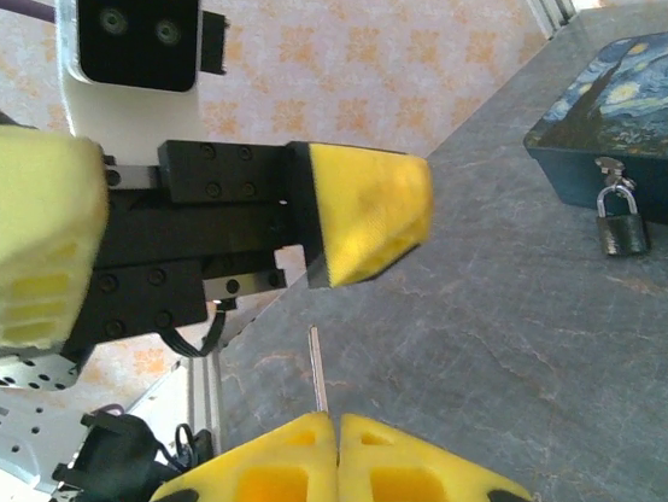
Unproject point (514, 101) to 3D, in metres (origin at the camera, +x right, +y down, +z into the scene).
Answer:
(0.232, -0.192, 0.604)

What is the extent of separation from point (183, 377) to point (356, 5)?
589mm

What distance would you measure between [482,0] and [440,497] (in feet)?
2.505

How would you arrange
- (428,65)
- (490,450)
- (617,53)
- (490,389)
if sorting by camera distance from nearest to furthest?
(490,450) → (490,389) → (617,53) → (428,65)

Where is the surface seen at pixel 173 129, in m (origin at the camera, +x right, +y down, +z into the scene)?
(-0.061, -0.046, 0.181)

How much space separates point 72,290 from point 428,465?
85 millimetres

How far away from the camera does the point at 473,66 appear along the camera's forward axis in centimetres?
71.8

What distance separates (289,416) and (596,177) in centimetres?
36.0

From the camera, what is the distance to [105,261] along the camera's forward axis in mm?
153

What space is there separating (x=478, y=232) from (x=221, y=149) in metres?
0.354

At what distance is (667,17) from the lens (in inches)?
20.03

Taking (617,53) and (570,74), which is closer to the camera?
(617,53)

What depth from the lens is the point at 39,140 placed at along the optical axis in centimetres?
8.7

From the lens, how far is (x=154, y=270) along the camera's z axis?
0.162 m

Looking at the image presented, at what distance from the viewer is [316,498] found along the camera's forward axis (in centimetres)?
6.2

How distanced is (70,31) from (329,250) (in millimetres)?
114

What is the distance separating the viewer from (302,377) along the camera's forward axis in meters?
0.518

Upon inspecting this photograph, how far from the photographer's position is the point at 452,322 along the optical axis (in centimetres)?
42.1

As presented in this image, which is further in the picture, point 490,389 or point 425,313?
point 425,313

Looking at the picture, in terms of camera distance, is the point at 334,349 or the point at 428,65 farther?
the point at 428,65

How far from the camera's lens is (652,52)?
36.1 centimetres

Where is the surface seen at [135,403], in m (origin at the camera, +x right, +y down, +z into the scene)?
(-0.323, 0.248, 0.763)

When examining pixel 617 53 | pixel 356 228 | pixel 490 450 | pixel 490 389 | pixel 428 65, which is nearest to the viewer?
pixel 356 228
